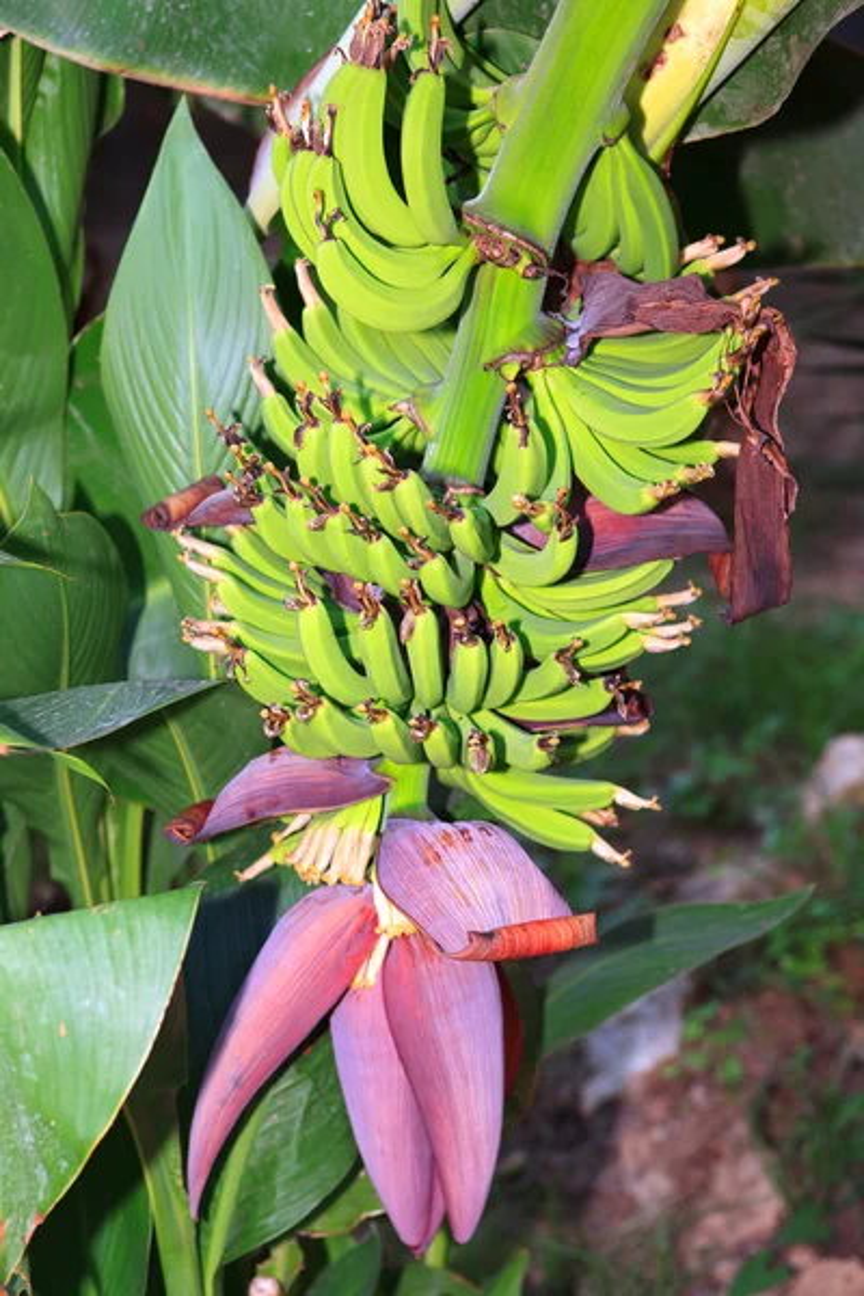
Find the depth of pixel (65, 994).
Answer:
Around 1053 mm
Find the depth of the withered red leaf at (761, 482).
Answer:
Around 1107 mm
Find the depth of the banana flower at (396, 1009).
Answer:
Around 1127 mm
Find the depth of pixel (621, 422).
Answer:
Around 1125 mm
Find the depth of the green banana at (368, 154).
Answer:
Around 1115 mm
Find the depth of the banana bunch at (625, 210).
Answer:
Around 1143 mm
